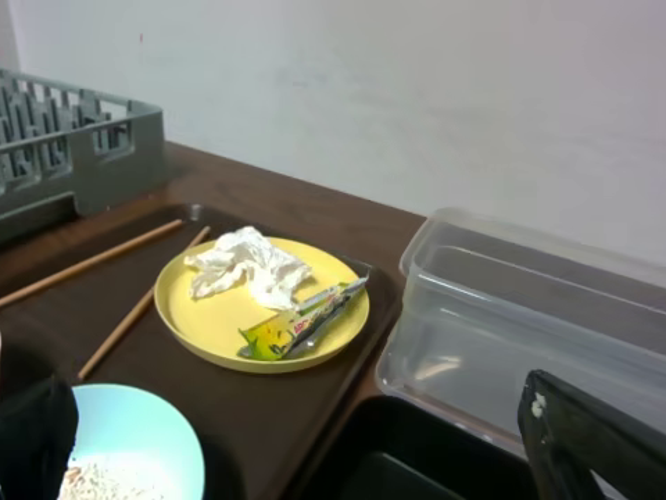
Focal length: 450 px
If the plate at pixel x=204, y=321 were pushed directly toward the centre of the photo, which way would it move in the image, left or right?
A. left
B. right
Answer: B
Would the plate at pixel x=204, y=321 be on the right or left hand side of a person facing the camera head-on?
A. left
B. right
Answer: B
